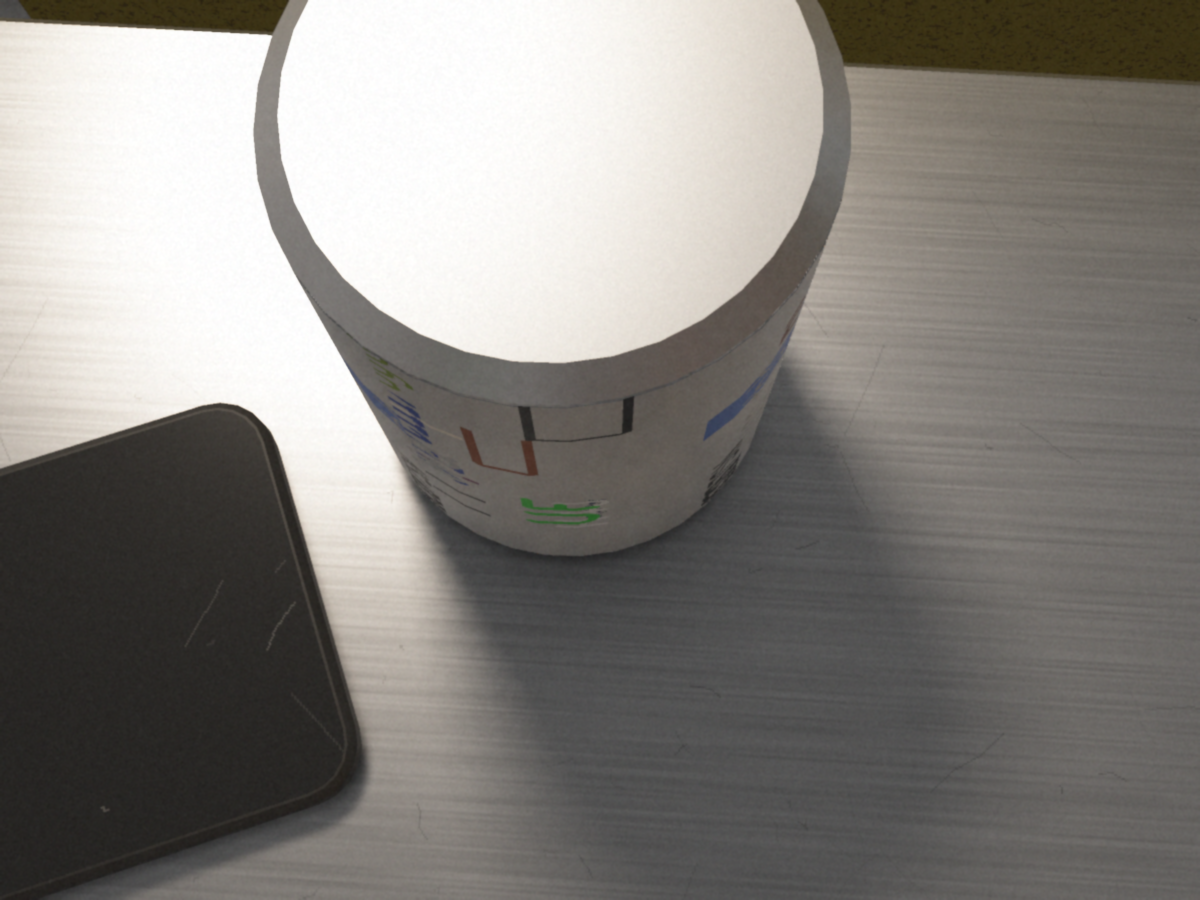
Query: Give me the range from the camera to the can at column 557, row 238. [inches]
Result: Looking through the camera, the can at column 557, row 238 is about 7.1 in away.
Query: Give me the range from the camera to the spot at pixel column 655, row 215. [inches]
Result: Looking through the camera, the spot at pixel column 655, row 215 is about 7.1 in away.
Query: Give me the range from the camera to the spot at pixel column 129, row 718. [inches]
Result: Looking through the camera, the spot at pixel column 129, row 718 is about 10.5 in away.
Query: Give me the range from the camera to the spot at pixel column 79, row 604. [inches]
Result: Looking through the camera, the spot at pixel column 79, row 604 is about 10.7 in away.
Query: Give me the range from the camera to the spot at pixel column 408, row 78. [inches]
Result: Looking through the camera, the spot at pixel column 408, row 78 is about 7.3 in away.
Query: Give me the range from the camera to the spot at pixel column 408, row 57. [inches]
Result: Looking through the camera, the spot at pixel column 408, row 57 is about 7.3 in away.
